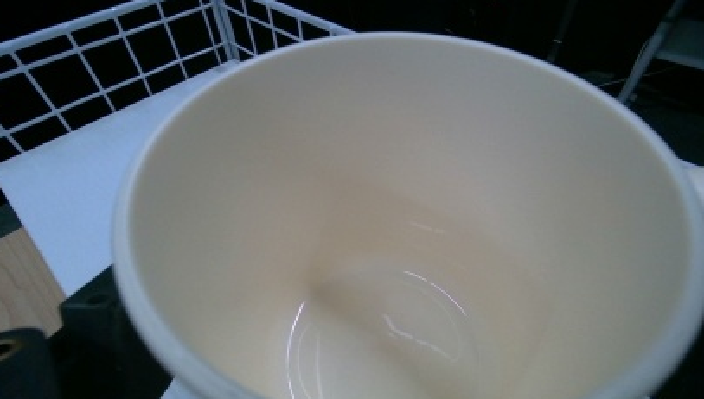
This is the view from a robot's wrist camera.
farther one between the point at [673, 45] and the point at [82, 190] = the point at [673, 45]
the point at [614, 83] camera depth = 1.68 m
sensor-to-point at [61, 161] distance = 0.20 m
